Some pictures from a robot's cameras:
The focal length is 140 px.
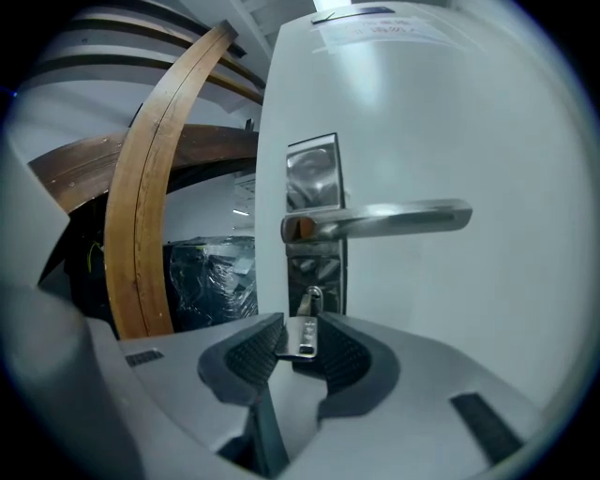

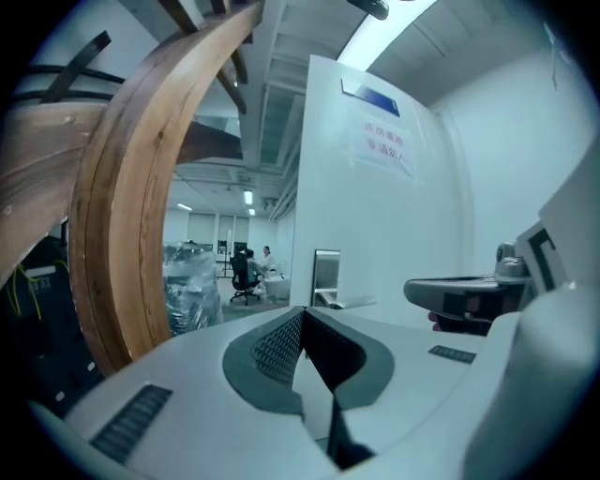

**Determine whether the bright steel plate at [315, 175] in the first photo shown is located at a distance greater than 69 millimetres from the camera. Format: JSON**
{"value": true}

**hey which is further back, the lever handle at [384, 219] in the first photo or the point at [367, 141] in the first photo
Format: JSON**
{"value": "point at [367, 141] in the first photo"}

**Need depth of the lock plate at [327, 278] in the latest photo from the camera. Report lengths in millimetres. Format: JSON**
{"value_mm": 349}

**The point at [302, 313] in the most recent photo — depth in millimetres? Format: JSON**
{"value_mm": 98}

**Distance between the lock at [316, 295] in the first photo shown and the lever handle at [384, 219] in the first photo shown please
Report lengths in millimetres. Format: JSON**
{"value_mm": 108}

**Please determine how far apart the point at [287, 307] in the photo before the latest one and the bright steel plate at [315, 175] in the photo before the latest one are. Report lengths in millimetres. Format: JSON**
{"value_mm": 164}

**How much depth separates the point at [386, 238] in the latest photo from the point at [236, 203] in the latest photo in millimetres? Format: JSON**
{"value_mm": 3090}

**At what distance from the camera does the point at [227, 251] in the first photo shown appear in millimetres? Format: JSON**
{"value_mm": 673}

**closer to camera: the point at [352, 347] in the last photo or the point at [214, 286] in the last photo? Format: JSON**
{"value": "point at [352, 347] in the last photo"}

